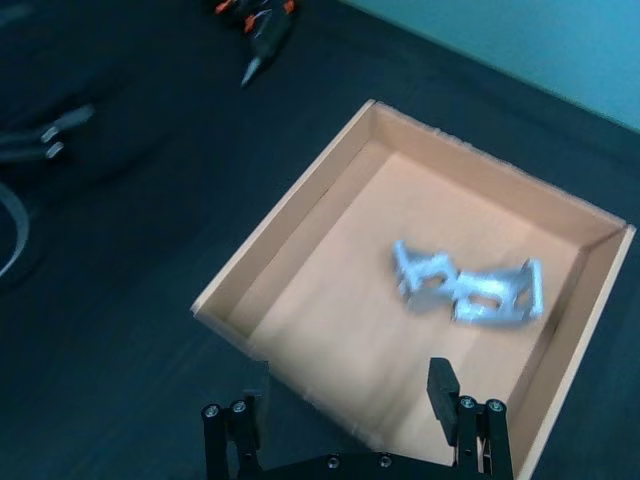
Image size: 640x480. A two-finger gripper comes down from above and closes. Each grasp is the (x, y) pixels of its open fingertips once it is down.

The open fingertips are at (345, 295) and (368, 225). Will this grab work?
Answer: No

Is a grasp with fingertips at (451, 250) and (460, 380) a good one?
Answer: No

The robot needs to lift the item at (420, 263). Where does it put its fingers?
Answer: [[390, 295], [524, 326]]

